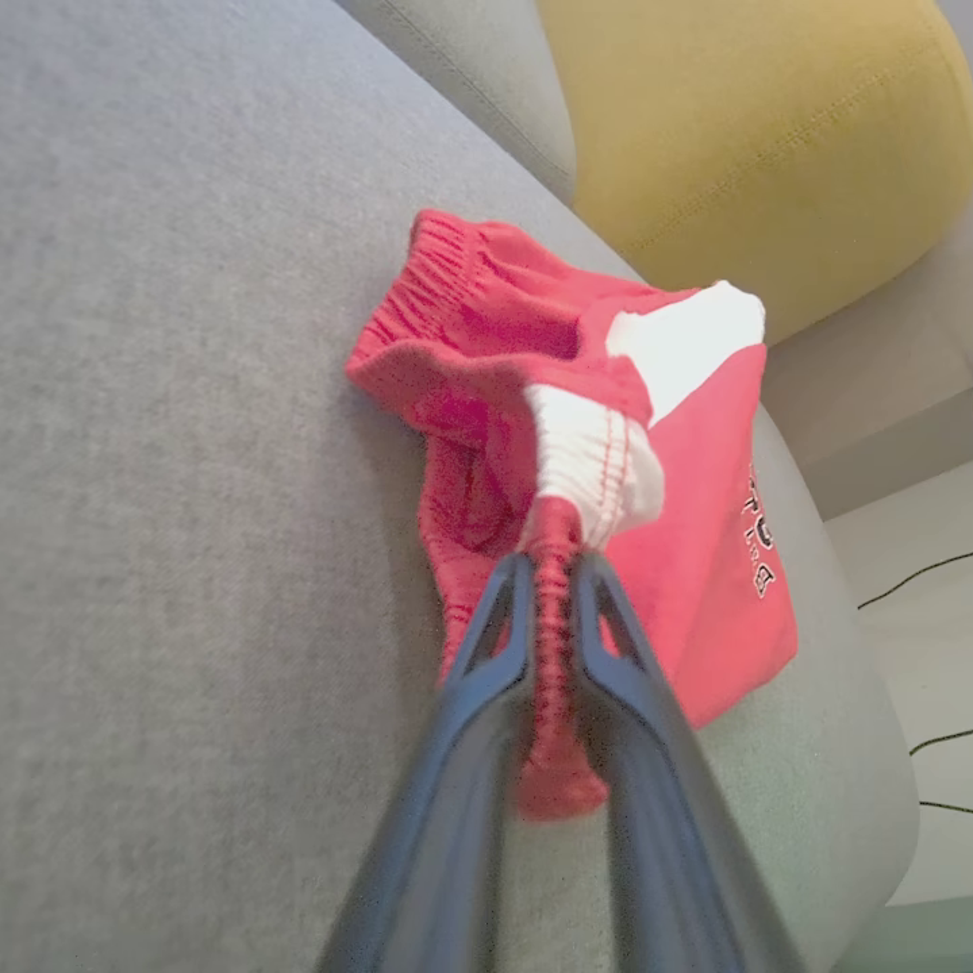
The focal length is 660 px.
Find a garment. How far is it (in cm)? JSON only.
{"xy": [588, 410], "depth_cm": 10.9}
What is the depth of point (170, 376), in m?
0.139
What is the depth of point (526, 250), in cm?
20.8
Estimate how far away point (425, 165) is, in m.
0.270
